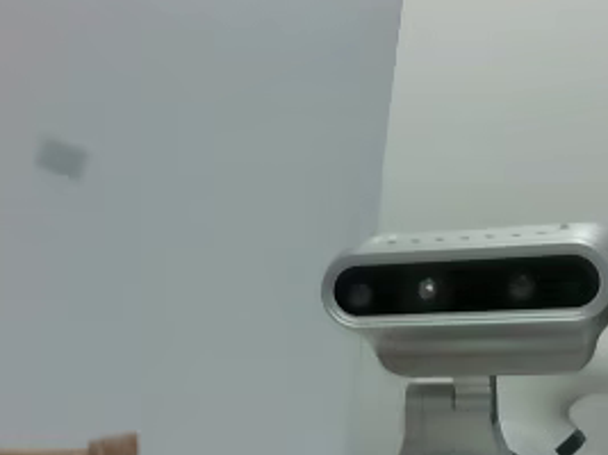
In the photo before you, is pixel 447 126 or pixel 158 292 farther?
pixel 447 126

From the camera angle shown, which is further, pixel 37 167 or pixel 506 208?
pixel 506 208

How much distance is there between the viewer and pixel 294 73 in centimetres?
87.9

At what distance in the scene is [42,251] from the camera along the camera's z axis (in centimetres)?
90.0

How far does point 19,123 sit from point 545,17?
136.5cm

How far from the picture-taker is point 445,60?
7.016 ft

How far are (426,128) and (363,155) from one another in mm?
1296

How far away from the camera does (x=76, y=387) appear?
901mm

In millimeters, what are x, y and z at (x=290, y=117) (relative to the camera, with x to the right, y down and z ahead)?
(-9, -70, 881)

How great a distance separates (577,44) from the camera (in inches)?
83.84

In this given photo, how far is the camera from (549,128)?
2.151m

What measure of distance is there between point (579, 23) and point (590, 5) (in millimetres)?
30

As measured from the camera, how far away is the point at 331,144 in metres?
0.880

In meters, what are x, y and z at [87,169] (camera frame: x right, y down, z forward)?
(-0.140, -0.038, 0.893)

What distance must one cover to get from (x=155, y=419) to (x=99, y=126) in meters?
0.195

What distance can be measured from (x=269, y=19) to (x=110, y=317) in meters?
0.217

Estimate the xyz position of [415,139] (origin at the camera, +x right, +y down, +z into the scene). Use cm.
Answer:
(17.1, -13.5, 216.8)

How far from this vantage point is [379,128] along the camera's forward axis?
87.8 centimetres

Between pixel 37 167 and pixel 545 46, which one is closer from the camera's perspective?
pixel 37 167

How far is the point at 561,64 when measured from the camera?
2.134 metres

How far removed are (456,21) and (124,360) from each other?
1339mm
